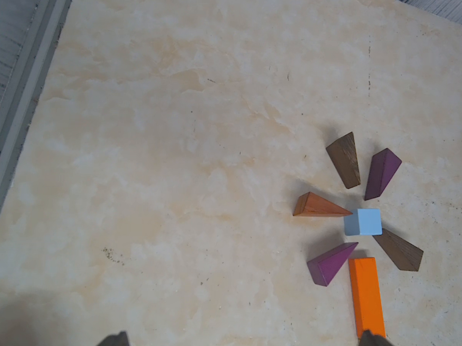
- how far in front of the tool tip is the light-blue cube at (363,221), along the approach
(Unit: mm) No need to be exact. Tell me briefly.
- About 196 millimeters.
- Would you say the light-blue cube at (363,221) is left or right of the gripper? Tell me briefly.
- Right, that's it.
- Distance the end effector must still advance to come level with the orange bar (mm)? No need to be exact. Tell me briefly.
- The orange bar is 174 millimeters ahead.
- Which way must you shift to be aligned with the orange bar: left or right? Tell me briefly.
- Right, as far as I can tell.
